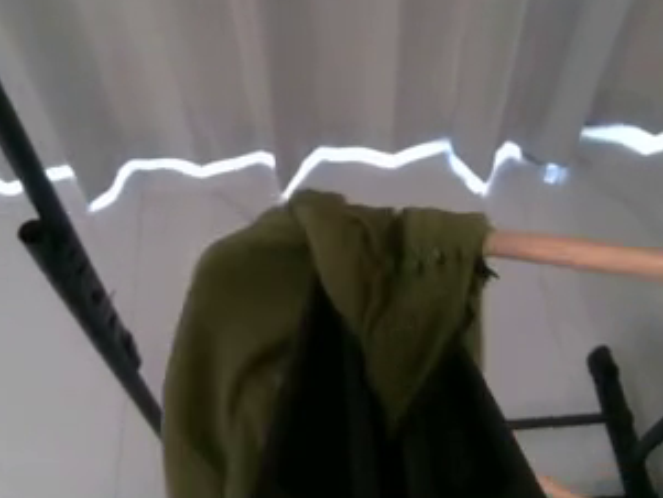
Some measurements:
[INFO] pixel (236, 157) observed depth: 1.58 m
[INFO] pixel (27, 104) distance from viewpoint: 1.34 m
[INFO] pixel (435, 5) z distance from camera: 1.29 m
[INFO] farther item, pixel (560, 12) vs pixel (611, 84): pixel (611, 84)
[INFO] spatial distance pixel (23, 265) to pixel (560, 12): 1.13 m
